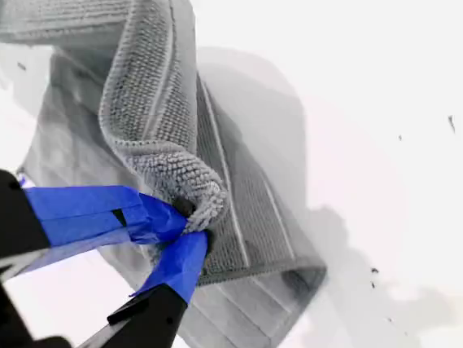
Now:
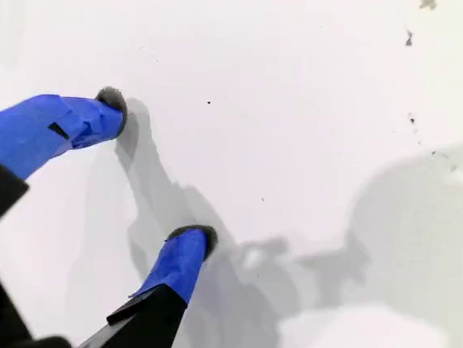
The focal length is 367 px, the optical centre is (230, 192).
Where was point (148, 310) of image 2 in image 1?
on the gripper
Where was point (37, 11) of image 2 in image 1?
hidden
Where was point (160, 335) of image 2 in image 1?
on the gripper
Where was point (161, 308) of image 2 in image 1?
on the gripper
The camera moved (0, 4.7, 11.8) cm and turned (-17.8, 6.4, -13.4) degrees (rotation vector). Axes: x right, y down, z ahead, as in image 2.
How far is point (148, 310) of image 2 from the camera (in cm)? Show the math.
In image 1: it moves with the camera, so can't triangulate
Estimated depth ≈ 9.0 cm
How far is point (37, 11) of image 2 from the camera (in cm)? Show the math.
In image 1: hidden, so can't triangulate
Estimated depth ≈ 16.2 cm
